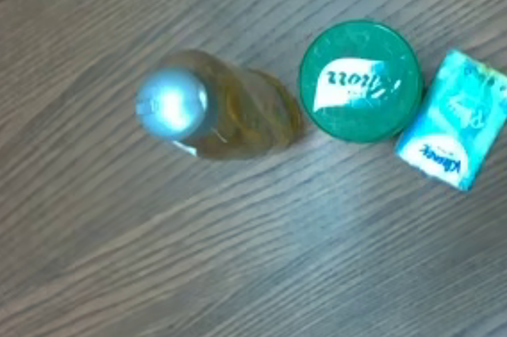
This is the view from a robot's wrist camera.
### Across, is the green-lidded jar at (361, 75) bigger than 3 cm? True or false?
True

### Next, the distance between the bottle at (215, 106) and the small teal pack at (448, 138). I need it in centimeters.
16 cm

